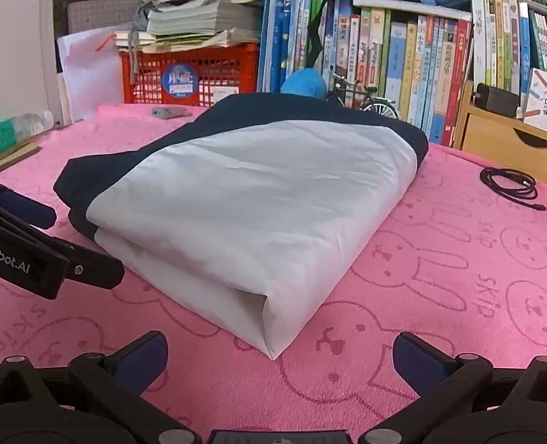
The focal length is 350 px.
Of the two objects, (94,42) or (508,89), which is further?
(94,42)

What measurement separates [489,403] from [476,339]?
0.479 feet

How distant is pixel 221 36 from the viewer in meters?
0.51

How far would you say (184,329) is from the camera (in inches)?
7.87

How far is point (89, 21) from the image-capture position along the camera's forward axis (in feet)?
2.03

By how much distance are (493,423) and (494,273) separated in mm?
249

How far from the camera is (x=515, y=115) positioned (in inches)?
17.62

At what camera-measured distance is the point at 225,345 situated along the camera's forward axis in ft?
0.63

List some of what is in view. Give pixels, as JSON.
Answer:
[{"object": "coiled black cable", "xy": [510, 185]}]

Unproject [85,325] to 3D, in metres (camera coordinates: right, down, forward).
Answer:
(-0.121, 0.064, 0.197)

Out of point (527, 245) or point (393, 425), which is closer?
point (393, 425)

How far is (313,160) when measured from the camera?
286 mm

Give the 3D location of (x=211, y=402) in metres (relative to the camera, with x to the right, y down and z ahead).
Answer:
(-0.032, 0.089, 0.159)

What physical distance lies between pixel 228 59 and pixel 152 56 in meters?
0.20

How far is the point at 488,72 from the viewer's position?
0.47 meters

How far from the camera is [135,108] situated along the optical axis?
0.68 m

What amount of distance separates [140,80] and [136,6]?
213 millimetres

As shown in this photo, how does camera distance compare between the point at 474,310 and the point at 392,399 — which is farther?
the point at 474,310
